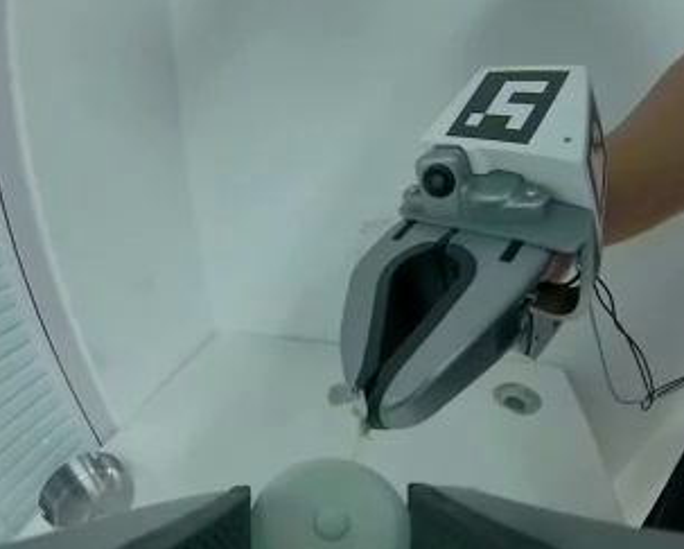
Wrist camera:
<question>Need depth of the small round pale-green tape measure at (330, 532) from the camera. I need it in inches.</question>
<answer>3.3 in</answer>
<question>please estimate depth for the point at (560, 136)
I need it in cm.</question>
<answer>13.5 cm</answer>
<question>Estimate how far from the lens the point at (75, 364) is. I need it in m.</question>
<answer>0.331 m</answer>
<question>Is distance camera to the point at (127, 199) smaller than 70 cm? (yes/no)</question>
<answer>yes</answer>
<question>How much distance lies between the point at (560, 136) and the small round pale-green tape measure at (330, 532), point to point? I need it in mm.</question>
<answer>179 mm</answer>
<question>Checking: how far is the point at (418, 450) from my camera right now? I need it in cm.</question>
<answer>34.2 cm</answer>
